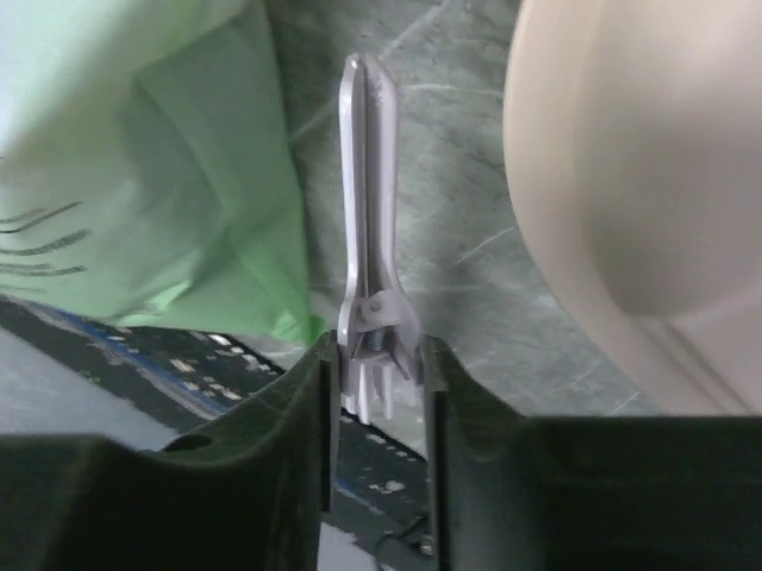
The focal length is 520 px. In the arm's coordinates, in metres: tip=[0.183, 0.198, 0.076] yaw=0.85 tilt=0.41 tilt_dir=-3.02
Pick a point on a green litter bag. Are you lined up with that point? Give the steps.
Green litter bag: at (99, 193)
Going straight down, the gripper lands at: (392, 340)
Error right in the image: about -0.077 m
Error up in the image: about 0.043 m
Image right, in the arm's axes = (cos(yaw), sin(yaw)) = (cos(0.85), sin(0.85)) = (0.660, 0.751)
Image up, in the arm's axes = (-sin(yaw), cos(yaw)) = (-0.751, 0.660)
Move = error right * image right + error up * image up = -0.077 * (0.660, 0.751) + 0.043 * (-0.751, 0.660) = (-0.083, -0.029) m
Target = tip + move = (0.183, 0.198) + (-0.083, -0.029) = (0.100, 0.169) m
Distance to move = sqrt((-0.083)^2 + (-0.029)^2) = 0.088 m
Lined up (within 0.02 m)? 0.088 >= 0.02, so no
